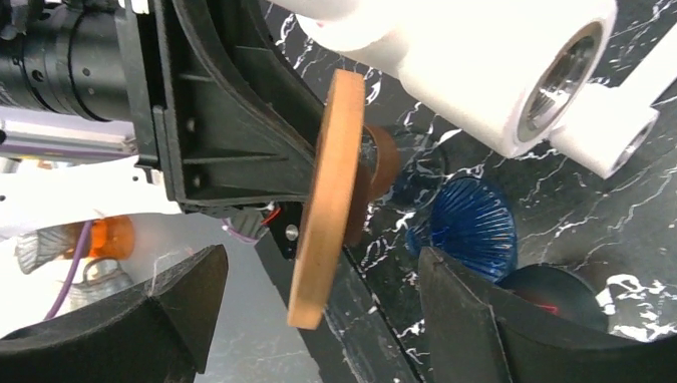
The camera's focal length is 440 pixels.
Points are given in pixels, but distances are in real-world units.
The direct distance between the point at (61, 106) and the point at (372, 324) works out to 36.4 cm.
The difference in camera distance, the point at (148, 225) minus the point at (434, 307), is 67.5 cm.
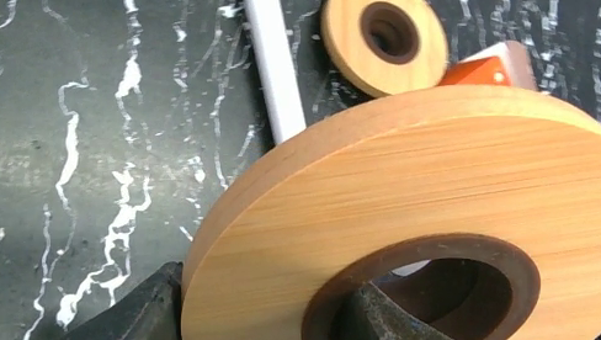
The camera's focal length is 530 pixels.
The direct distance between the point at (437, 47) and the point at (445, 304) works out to 37.9 cm.
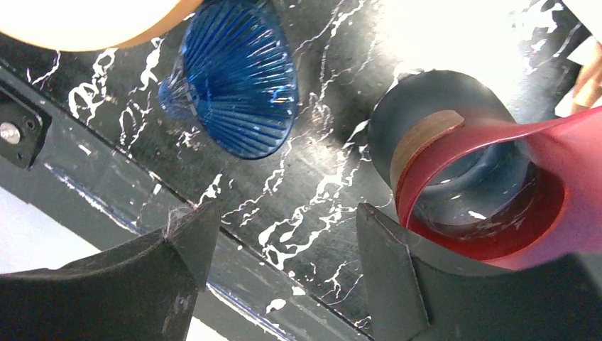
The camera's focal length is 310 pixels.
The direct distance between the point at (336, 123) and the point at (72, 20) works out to 17.2 cm.
